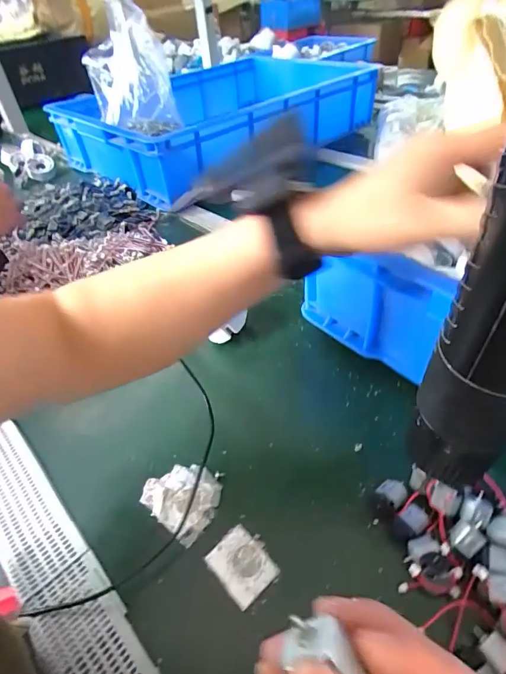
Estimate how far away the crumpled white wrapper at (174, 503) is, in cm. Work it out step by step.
Edge pixels: (147, 479), (202, 533)
Actual size ≈ 6.5 cm
Size in pixels = sqrt((202 - 147)^2 + (533 - 479)^2) = 77 px
Focal length ≈ 400 px
Distance = focal length * actual size / size in pixels = 400 * 6.5 / 77 = 33.8 cm
